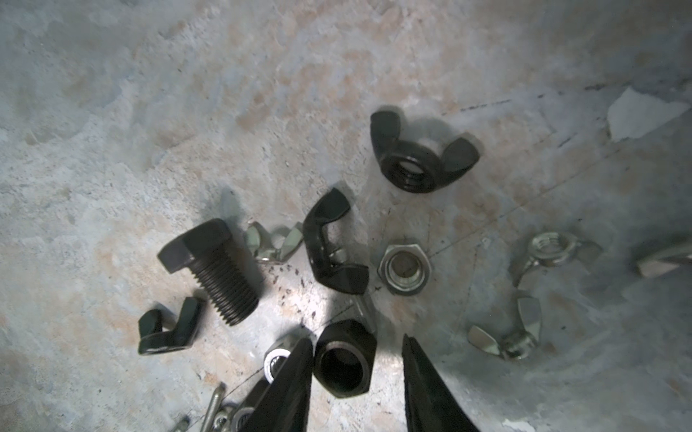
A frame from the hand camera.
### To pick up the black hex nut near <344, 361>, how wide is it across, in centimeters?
Width-wise, the black hex nut near <344, 361> comes in at 2 cm.

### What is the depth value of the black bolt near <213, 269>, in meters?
The distance between the lens and the black bolt near <213, 269> is 0.10 m.

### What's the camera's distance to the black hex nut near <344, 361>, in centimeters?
In this image, the depth of the black hex nut near <344, 361> is roughly 10 cm.

